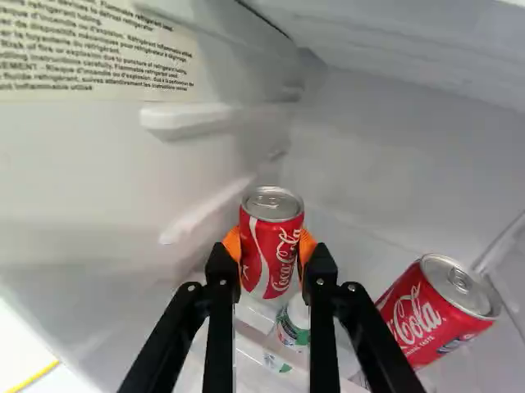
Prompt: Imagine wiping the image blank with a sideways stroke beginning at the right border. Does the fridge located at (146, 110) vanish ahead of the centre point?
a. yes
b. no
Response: b.

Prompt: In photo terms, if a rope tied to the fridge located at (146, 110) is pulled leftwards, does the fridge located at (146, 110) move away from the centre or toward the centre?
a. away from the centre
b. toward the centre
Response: a.

